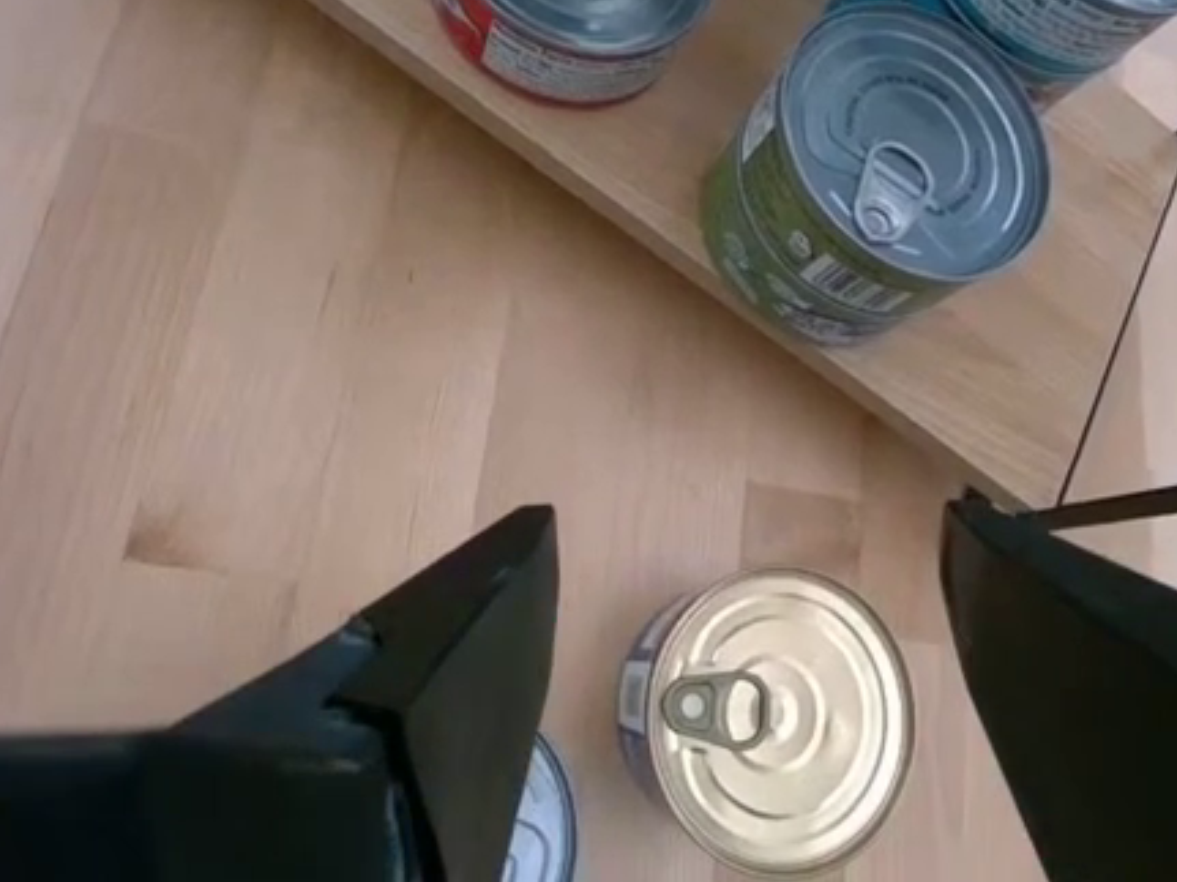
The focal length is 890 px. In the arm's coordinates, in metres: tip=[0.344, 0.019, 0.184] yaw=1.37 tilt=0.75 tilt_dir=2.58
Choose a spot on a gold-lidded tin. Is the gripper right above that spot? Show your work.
Gold-lidded tin: at (779, 719)
Where the gripper would land: (507, 634)
Error right in the image ≈ 0.073 m
Error up in the image ≈ -0.025 m
Image right, in the arm's axes = (cos(yaw), sin(yaw)) = (cos(1.37), sin(1.37)) = (0.199, 0.980)
Image up, in the arm's axes = (-sin(yaw), cos(yaw)) = (-0.980, 0.199)
Move = error right × image right + error up × image up = 0.073 × (0.199, 0.980) + (-0.025) × (-0.980, 0.199) = (0.039, 0.067) m
Goal = tip + move = (0.344, 0.019) + (0.039, 0.067) = (0.383, 0.086) m
Distance to move = √(0.039² + 0.067²) = 0.078 m
Lined up (within 0.02 m)? 0.078 ≥ 0.02, so no
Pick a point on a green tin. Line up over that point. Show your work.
Green tin: at (888, 162)
Where the gripper would land: (507, 634)
Error right in the image ≈ 0.080 m
Error up in the image ≈ 0.121 m
Image right, in the arm's axes = (cos(yaw), sin(yaw)) = (cos(1.37), sin(1.37)) = (0.199, 0.980)
Image up, in the arm's axes = (-sin(yaw), cos(yaw)) = (-0.980, 0.199)
Move = error right × image right + error up × image up = 0.080 × (0.199, 0.980) + 0.121 × (-0.980, 0.199) = (-0.103, 0.102) m
Goal = tip + move = (0.344, 0.019) + (-0.103, 0.102) = (0.241, 0.121) m
Distance to move = √((-0.103)² + 0.102²) = 0.145 m
Lined up to begin with (within 0.02 m)? 0.145 ≥ 0.02, so no
